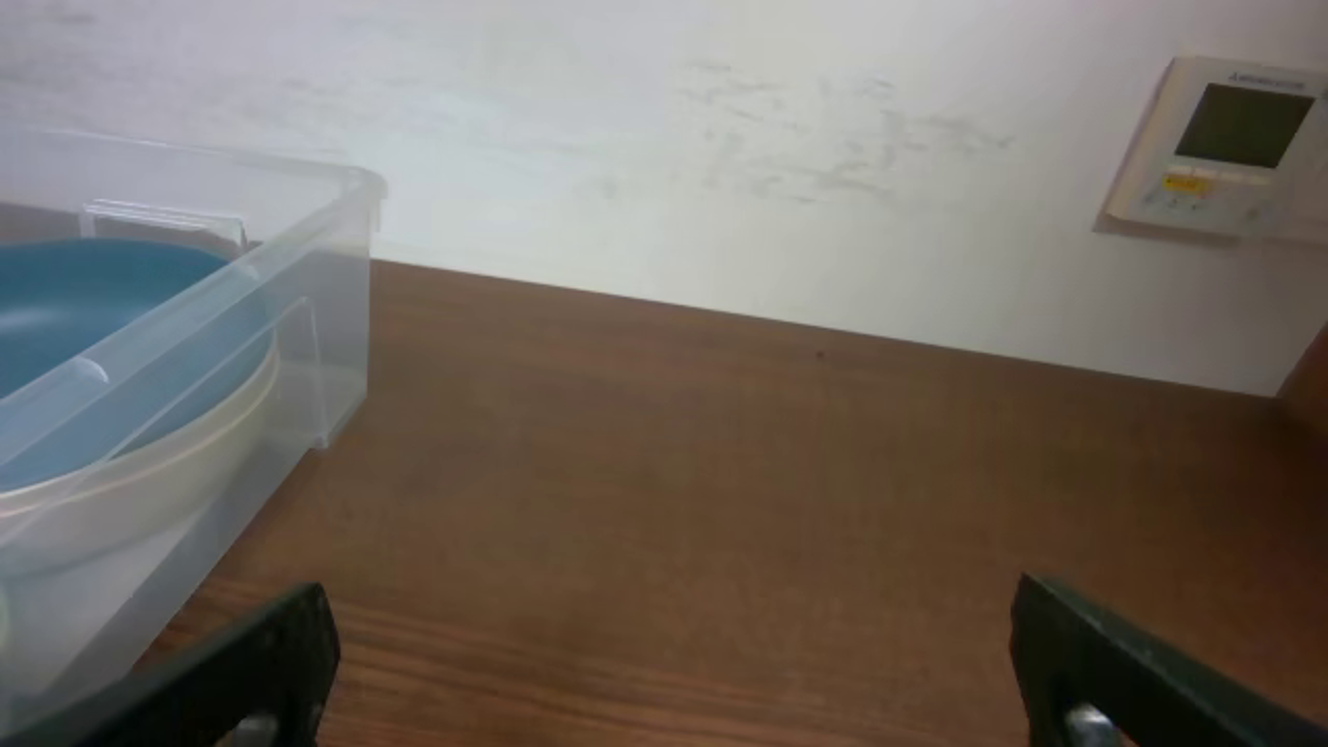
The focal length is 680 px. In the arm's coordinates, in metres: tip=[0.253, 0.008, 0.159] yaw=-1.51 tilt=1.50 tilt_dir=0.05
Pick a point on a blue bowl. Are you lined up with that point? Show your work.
Blue bowl: pixel (86, 283)
Spot straight below the gripper: below the image
Error right in the image ≈ -0.311 m
Error up in the image ≈ 0.281 m
Image right, in the arm's axes = (cos(yaw), sin(yaw)) = (cos(-1.51), sin(-1.51)) = (0.061, -0.998)
Image up, in the arm's axes = (-sin(yaw), cos(yaw)) = (0.998, 0.061)
Move = error right × image right + error up × image up = -0.311 × (0.061, -0.998) + 0.281 × (0.998, 0.061) = (0.261, 0.328) m
New position = tip + move = (0.253, 0.008) + (0.261, 0.328) = (0.514, 0.336) m
Length of the move = √(0.261² + 0.328²) = 0.419 m
Lined up (within 0.02 m)? 0.419 ≥ 0.02, so no
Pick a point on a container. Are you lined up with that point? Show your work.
Container: pixel (121, 528)
Spot straight below the gripper: below the image
Error right in the image ≈ -0.186 m
Error up in the image ≈ 0.121 m
Image right, in the arm's axes = (cos(yaw), sin(yaw)) = (cos(-1.51), sin(-1.51)) = (0.061, -0.998)
Image up, in the arm's axes = (-sin(yaw), cos(yaw)) = (0.998, 0.061)
Move = error right × image right + error up × image up = -0.186 × (0.061, -0.998) + 0.121 × (0.998, 0.061) = (0.109, 0.193) m
New position = tip + move = (0.253, 0.008) + (0.109, 0.193) = (0.362, 0.201) m
Length of the move = √(0.109² + 0.193²) = 0.222 m
Lined up (within 0.02 m)? 0.222 ≥ 0.02, so no
